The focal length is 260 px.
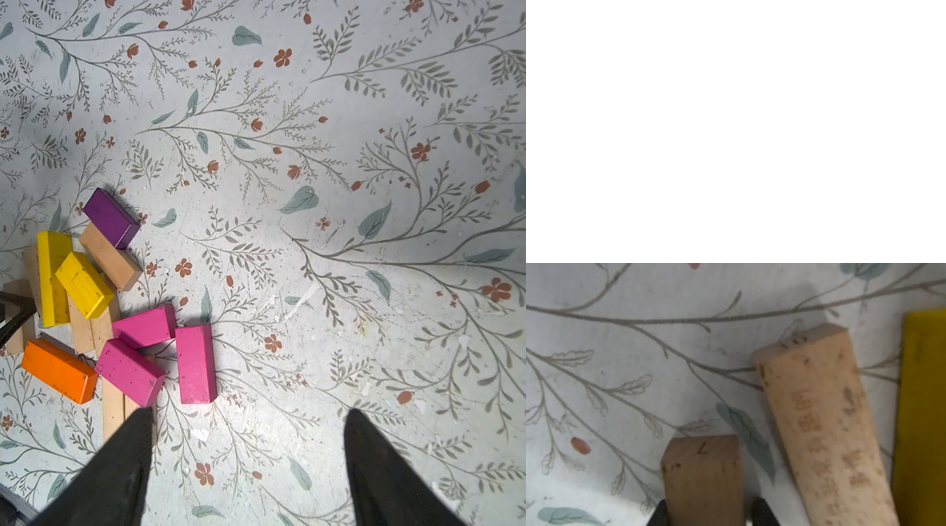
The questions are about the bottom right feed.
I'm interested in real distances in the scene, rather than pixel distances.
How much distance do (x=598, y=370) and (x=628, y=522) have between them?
0.196ft

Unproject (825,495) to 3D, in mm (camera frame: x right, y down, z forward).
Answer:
(26, 28, 83)

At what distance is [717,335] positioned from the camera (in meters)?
0.08

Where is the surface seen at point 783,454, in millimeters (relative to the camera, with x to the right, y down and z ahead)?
(16, 19, 94)

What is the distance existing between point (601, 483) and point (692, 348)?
2.48 inches

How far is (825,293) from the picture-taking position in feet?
0.25

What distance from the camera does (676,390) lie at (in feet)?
0.28

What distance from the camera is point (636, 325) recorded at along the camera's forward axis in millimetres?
78

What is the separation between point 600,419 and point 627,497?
32 millimetres

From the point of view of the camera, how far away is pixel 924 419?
3.00 inches

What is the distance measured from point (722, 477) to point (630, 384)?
42 millimetres

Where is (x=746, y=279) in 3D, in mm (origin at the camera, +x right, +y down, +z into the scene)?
(3, -32, 73)

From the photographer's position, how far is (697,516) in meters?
0.09

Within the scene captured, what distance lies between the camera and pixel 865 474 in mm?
80

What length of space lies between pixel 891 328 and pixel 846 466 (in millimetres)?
40

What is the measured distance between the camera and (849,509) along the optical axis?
0.277ft

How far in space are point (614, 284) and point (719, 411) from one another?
0.05 meters

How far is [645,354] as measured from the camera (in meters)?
0.08
